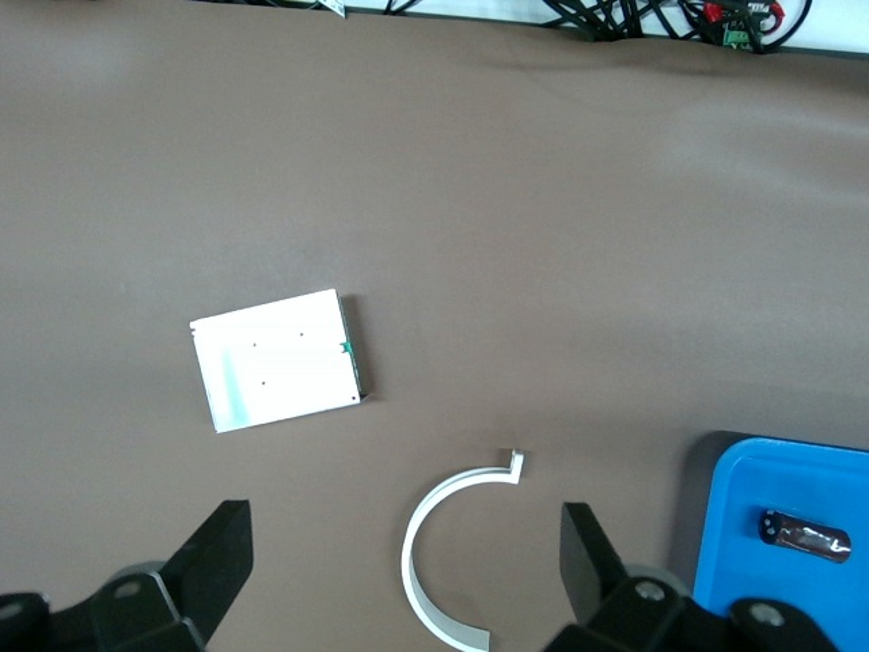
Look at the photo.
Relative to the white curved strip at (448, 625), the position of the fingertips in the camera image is higher.
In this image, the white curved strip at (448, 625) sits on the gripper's right.
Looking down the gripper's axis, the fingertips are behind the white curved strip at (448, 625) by 29.1 cm.
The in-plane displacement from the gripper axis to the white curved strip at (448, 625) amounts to 1.9 cm right and 23.1 cm down.
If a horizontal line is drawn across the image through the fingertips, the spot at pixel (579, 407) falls above it.
